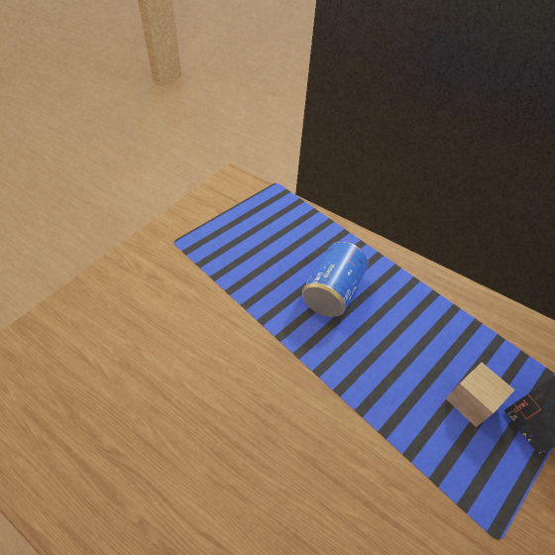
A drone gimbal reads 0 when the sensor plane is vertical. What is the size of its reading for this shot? 51°
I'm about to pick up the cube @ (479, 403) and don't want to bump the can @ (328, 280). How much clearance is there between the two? 7.3 inches
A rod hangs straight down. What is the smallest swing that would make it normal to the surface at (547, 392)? 73°
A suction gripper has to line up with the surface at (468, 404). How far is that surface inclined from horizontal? 90°
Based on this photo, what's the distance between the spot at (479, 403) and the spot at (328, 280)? 10.2 inches
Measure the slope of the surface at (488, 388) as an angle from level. 0°
